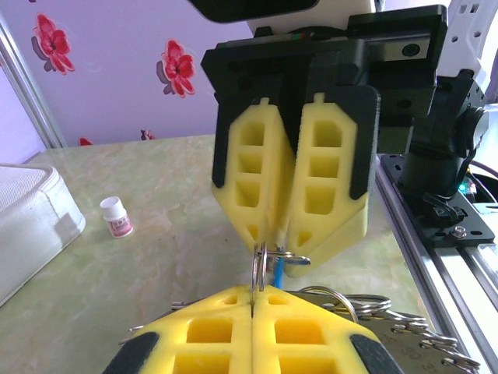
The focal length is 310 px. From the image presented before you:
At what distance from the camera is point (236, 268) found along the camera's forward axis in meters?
0.339

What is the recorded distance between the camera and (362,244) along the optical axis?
0.342m

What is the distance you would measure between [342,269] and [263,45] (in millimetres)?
256

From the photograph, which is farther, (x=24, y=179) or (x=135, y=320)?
(x=24, y=179)

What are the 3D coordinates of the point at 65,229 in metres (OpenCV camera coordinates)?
(-0.243, 0.057, 0.403)

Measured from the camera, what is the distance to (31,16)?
631 millimetres

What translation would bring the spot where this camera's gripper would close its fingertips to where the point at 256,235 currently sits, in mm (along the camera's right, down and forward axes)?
(2, -12, 19)

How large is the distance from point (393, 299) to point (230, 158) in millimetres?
242

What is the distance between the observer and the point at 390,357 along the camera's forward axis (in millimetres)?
57

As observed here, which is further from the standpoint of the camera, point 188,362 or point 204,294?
point 204,294

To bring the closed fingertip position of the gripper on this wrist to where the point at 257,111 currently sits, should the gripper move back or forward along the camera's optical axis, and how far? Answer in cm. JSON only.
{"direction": "forward", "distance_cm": 2.6}

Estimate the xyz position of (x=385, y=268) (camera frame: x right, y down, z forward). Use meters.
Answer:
(0.140, 0.084, 0.311)

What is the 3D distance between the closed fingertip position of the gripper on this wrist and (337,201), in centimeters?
3.9

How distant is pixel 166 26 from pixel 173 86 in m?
0.120

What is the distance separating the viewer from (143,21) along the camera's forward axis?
0.617m

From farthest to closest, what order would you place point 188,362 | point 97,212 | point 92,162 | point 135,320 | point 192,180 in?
point 92,162, point 192,180, point 97,212, point 135,320, point 188,362

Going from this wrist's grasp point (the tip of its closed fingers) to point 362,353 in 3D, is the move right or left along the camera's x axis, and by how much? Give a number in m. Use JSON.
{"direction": "right", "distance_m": 0.020}

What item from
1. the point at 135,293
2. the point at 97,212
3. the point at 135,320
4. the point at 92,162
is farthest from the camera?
the point at 92,162

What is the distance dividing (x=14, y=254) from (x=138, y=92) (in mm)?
462

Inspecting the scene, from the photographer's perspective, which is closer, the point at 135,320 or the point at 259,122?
the point at 259,122

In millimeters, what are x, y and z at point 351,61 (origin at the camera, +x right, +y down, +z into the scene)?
(37, -45, 109)

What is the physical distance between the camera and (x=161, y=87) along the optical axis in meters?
0.685

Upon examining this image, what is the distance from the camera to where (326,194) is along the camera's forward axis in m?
0.108

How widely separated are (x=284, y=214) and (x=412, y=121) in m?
0.075

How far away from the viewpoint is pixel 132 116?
2.400 ft

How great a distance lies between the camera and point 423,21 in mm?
111

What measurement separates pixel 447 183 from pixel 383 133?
0.893 ft
